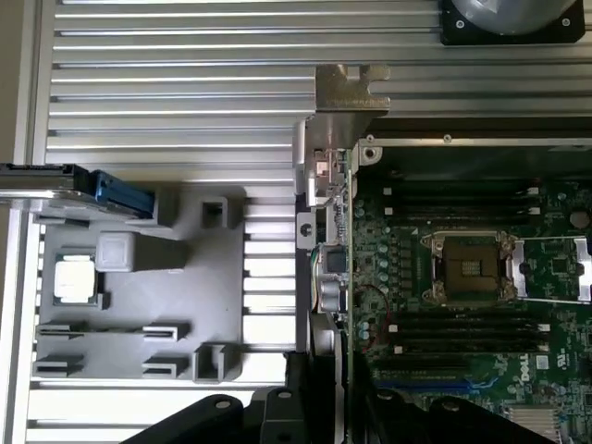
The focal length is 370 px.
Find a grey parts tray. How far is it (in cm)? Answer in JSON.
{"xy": [169, 324], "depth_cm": 38.8}
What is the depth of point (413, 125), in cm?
23.5
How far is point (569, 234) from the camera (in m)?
0.38
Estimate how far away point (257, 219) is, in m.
0.40
